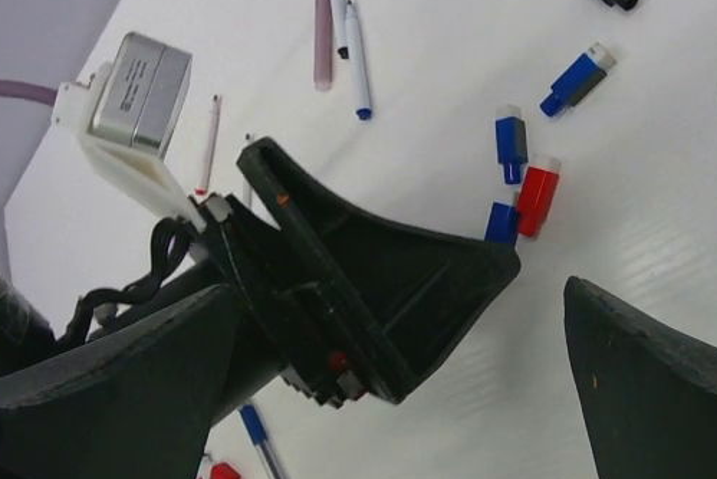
Tell me how far the end effector's fingertips are from the blue pen at (250, 417). I need it in centimeters. No need to be exact. Digits only.

32

How far would my fingertips travel in a straight line to get to the white pen at (355, 46), in centimeters? No need to be exact. Digits only.

27

